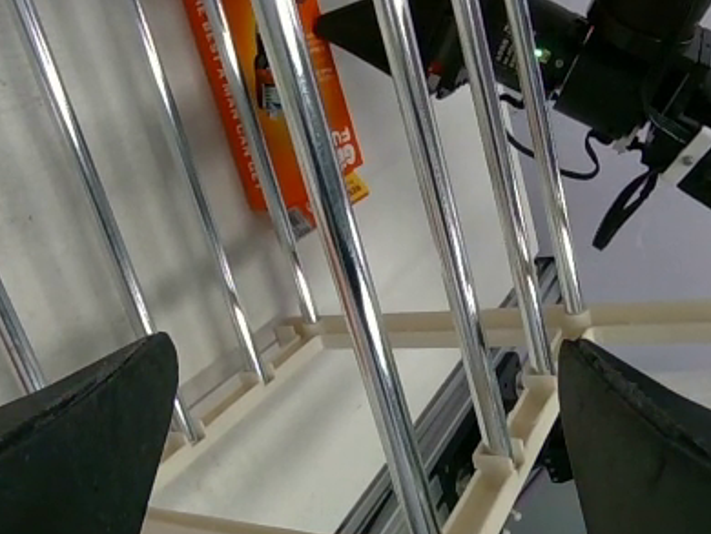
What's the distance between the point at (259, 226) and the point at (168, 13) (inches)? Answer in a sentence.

The segment joining the point at (259, 226) and the point at (168, 13) has a length of 5.1 in.

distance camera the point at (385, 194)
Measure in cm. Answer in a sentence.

The range from the camera to the point at (385, 194) is 56.9 cm.

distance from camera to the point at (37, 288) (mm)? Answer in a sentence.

Along the camera's viewing axis, the point at (37, 288) is 320 mm out.

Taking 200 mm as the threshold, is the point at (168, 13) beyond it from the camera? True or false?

True

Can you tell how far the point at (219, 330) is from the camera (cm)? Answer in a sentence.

The estimated depth of the point at (219, 330) from the camera is 40.8 cm.

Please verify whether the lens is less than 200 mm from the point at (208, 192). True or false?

False

